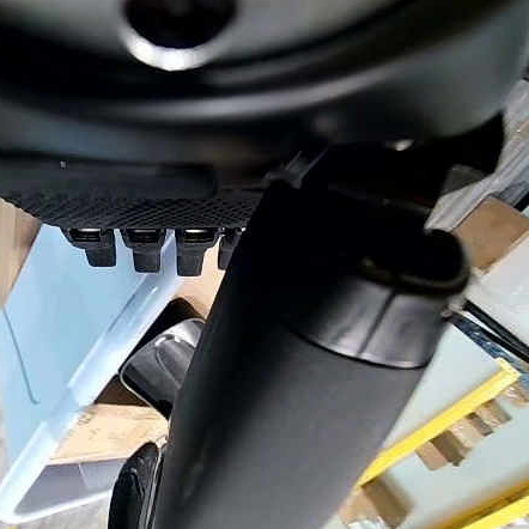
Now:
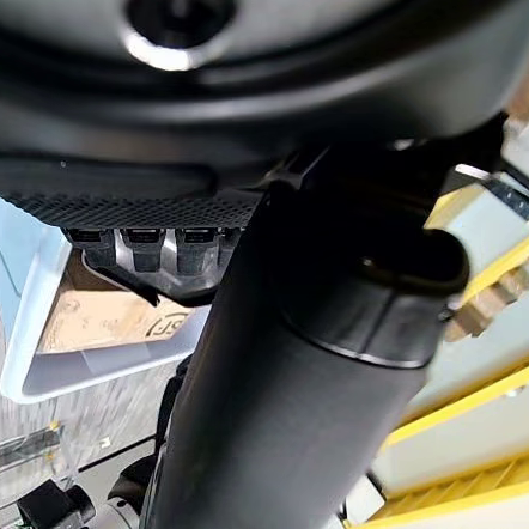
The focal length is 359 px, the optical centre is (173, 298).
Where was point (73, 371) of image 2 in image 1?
[68, 487]
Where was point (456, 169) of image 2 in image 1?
on the gripper
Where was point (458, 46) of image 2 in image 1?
on the gripper
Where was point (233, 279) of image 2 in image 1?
on the gripper
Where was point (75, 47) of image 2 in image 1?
on the gripper
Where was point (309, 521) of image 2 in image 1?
on the gripper
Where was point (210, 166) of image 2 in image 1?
on the gripper
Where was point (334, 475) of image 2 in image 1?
on the gripper
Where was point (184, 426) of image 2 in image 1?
on the gripper
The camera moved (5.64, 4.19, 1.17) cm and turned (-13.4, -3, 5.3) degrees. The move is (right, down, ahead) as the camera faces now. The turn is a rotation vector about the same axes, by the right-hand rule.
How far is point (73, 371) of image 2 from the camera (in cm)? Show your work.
Match in image 1: (68, 487)
Lens distortion: small
Corrected for the turn = (68, 487) rotated by (13.4, 3, -5.3) degrees = (109, 395)
Parallax in x = 109 − 73 = 36 px
Pixels from centre = 109 − 173 = -64 px
Depth = (focal length × move right − pixels from centre × move ahead) ÷ parallax = (359 × 5.64 − (-64) × 1.17) ÷ 36 = (2024.76 − (-74.88)) ÷ 36 = 2099.64 ÷ 36 = 58.3 cm
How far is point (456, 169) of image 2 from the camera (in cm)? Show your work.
Match in image 1: it moves with the camera, so can't triangulate
Estimated depth ≈ 4.6 cm
